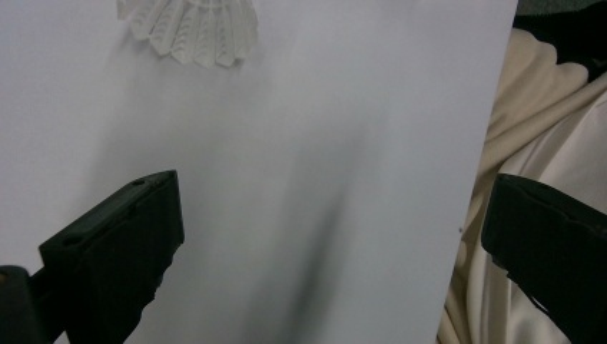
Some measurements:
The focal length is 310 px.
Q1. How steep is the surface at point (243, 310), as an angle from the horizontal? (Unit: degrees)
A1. 0

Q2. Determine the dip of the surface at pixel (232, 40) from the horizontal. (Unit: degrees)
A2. 1

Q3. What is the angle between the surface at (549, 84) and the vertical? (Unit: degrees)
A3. 86

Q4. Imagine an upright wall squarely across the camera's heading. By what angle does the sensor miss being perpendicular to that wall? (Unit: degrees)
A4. 8

